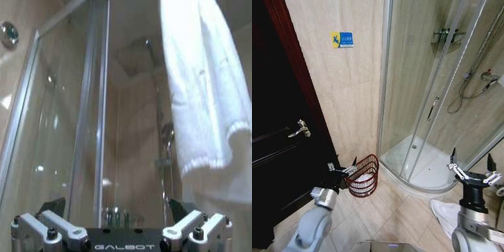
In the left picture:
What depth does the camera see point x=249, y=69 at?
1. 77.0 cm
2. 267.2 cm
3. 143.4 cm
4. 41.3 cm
3
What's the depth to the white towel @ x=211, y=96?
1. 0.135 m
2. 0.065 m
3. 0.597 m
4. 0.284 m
3
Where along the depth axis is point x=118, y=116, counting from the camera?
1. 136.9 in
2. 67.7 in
2
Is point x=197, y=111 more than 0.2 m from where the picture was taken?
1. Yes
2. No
1
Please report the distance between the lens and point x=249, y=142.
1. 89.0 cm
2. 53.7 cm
2
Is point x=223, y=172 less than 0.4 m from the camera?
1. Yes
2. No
2
